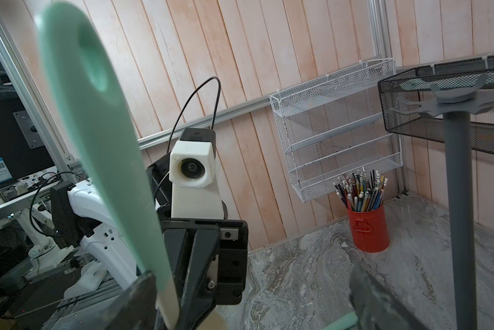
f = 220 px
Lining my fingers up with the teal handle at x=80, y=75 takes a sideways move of 2in left.
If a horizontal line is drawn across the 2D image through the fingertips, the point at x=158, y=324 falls below it.
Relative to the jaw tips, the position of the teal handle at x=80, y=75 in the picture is higher.
